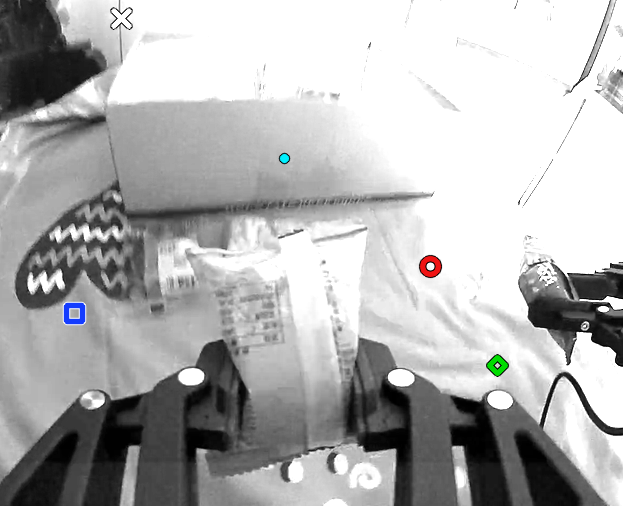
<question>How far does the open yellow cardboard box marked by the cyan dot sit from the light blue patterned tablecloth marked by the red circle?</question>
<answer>They're about 0.172 metres apart.</answer>
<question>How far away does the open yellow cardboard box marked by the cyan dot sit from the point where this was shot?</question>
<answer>It's 0.260 metres away.</answer>
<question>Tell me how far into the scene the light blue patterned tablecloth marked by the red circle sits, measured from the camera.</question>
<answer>0.309 metres, roughly.</answer>
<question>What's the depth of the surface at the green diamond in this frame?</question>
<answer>Somewhere near 0.246 metres.</answer>
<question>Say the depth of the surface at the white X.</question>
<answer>It's about 0.328 metres away.</answer>
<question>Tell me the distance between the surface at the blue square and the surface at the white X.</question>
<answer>Around 0.414 metres.</answer>
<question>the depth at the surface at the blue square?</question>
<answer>Maybe 0.204 metres.</answer>
